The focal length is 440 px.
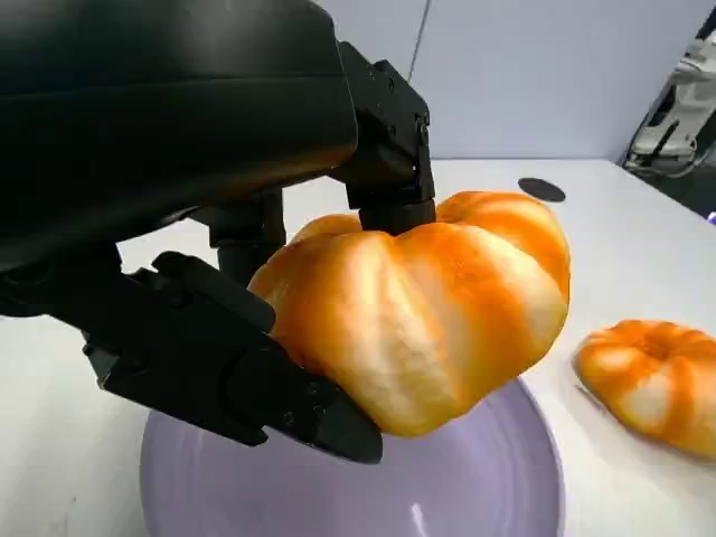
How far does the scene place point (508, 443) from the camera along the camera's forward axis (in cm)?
24.1

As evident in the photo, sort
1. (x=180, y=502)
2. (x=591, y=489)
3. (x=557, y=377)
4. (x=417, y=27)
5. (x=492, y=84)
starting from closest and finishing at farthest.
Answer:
1. (x=180, y=502)
2. (x=591, y=489)
3. (x=557, y=377)
4. (x=417, y=27)
5. (x=492, y=84)

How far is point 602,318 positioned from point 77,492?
36.0cm

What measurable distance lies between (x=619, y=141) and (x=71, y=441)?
26.72 inches

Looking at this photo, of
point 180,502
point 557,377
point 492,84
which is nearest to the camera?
point 180,502

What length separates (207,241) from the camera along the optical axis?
35.0cm

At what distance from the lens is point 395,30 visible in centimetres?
41.1

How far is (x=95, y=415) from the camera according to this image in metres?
0.225

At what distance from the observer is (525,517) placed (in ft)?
0.681

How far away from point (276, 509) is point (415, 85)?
408 millimetres

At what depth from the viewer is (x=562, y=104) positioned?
1.732 ft

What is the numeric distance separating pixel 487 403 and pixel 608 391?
3.19 inches

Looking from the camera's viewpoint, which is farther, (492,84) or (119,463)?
(492,84)

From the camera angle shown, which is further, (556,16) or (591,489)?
(556,16)

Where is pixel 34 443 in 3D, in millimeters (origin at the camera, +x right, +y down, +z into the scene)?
(-159, 84, 210)

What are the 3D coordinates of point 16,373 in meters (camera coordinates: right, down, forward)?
(-0.189, 0.056, 0.236)

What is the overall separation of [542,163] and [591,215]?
0.388ft

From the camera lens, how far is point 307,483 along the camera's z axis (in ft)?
0.701

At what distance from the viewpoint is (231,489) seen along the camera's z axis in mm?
206

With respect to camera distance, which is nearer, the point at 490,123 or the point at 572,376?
the point at 572,376

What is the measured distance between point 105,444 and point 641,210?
22.15 inches

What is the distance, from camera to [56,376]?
238mm

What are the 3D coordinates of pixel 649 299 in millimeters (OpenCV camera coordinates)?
(248, 25, 379)
